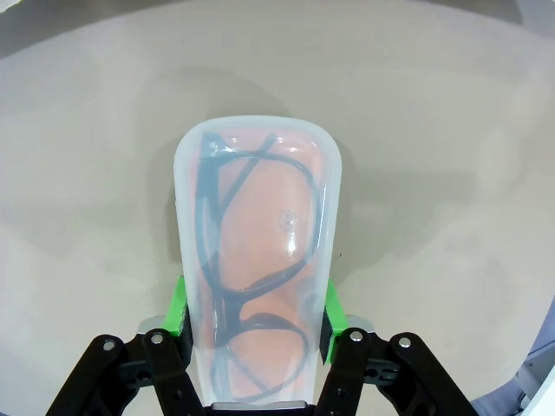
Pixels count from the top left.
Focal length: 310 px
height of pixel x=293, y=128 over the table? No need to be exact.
Pixel x=293, y=128 is 21 millimeters above the table.
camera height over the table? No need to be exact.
The camera is 136 millimeters above the table.
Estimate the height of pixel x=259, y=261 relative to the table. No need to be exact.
Pixel x=259, y=261 is 29 millimeters above the table.
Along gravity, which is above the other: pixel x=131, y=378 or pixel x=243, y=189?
The one that's higher is pixel x=131, y=378.
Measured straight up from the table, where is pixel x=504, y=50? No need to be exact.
Relative to the table, the height of pixel x=504, y=50 is 0 millimeters.
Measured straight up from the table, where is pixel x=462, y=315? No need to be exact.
Relative to the table, the height of pixel x=462, y=315 is 0 millimeters.
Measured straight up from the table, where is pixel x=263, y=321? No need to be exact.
Relative to the table, the height of pixel x=263, y=321 is 32 millimeters.
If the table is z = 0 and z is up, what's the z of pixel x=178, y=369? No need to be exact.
Measured up from the table, pixel x=178, y=369 is at 69 millimeters.
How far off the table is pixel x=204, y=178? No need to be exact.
Pixel x=204, y=178 is 24 millimeters above the table.
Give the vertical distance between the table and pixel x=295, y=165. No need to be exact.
Relative to the table, the height of pixel x=295, y=165 is 24 millimeters.
